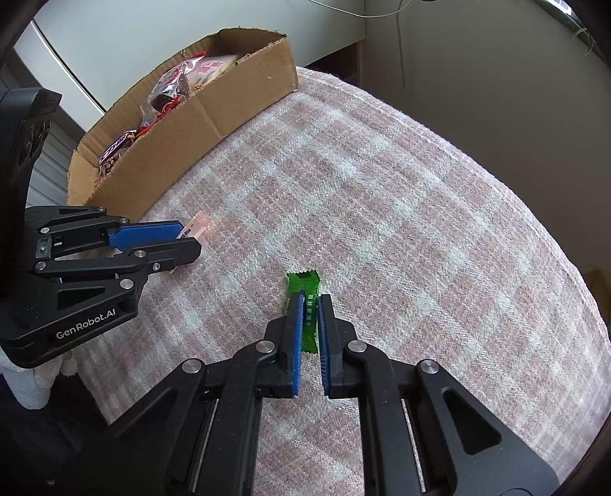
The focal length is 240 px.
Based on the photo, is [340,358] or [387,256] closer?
[340,358]

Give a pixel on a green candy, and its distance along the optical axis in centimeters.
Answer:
[303,282], 13.7 centimeters

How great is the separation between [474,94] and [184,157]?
1.916ft

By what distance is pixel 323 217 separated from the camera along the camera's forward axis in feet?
0.50

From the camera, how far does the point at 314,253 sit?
146 mm

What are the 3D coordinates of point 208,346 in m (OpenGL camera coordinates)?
(-0.065, -0.070, -0.135)

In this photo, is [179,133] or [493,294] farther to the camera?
[179,133]

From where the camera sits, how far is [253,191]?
169 mm

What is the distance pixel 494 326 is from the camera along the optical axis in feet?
0.36

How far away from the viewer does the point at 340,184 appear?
15.9 centimetres

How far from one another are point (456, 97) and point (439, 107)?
66mm

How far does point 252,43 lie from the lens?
0.19m

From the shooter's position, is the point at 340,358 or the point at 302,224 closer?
the point at 340,358

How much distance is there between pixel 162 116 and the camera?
5.13 inches

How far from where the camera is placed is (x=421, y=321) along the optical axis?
122 millimetres

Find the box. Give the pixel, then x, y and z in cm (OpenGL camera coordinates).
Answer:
(214,114), at (-7.6, 10.5, -16.3)

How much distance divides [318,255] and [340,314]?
39mm

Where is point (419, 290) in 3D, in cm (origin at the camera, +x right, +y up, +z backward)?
(6.8, -3.0, -12.8)

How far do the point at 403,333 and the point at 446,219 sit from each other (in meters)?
0.08

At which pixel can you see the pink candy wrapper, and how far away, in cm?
(202, 225), 16.4 cm
